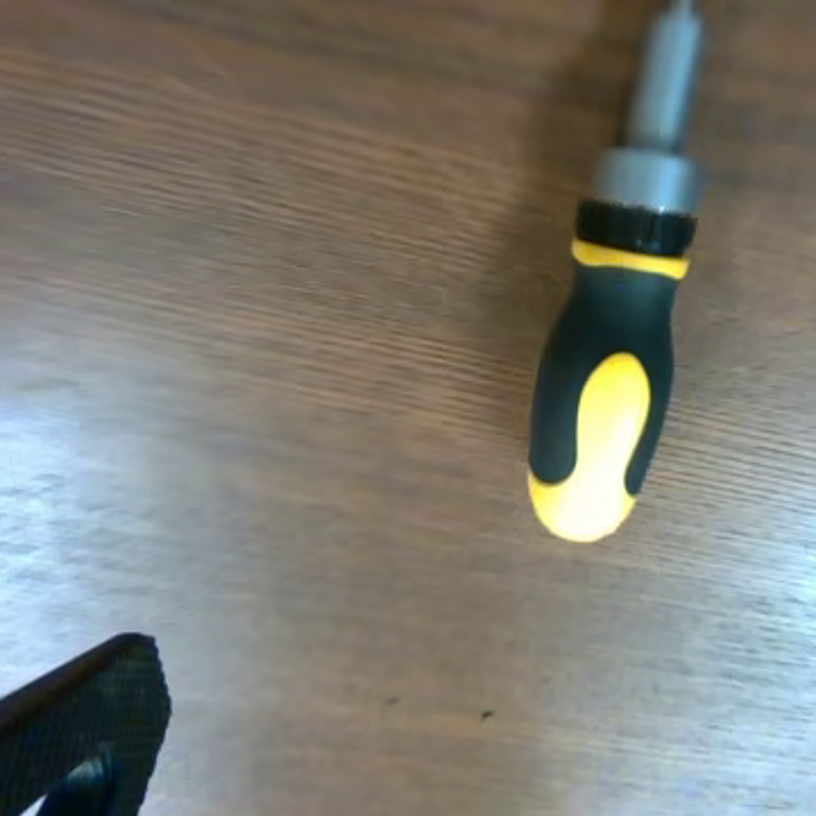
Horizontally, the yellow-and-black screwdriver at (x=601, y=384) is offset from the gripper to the right.
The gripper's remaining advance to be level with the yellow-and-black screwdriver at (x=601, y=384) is 0.065 metres.
